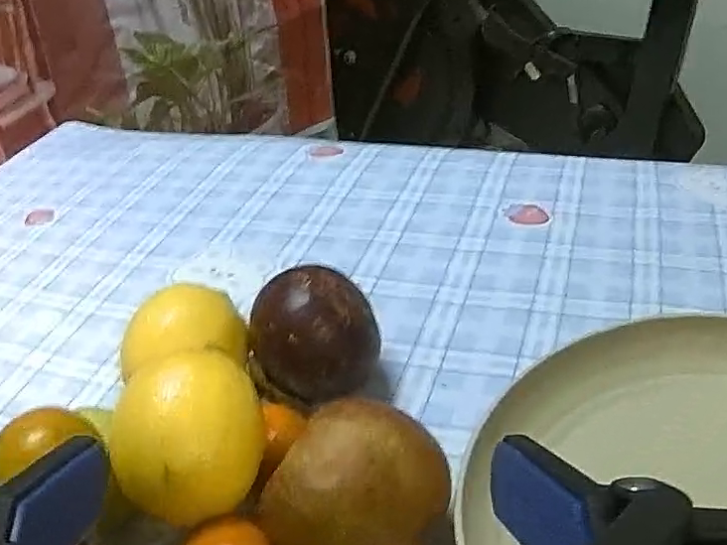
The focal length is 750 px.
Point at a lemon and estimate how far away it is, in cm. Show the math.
Position in the image: (186, 425)
Endpoints: (161, 360), (213, 516)
Size in the image = √((213 - 161)² + (516 - 360)²) = 164 px
True size ≈ 5.5 cm
Distance = focal length · true size / size in the image = 750 · 5.5 / 164 = 25.2 cm
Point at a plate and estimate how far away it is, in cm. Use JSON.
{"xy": [726, 407], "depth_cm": 26.7}
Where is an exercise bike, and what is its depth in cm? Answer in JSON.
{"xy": [445, 54], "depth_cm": 118.9}
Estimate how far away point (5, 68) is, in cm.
93.3
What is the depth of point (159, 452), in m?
0.229
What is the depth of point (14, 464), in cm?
22.2
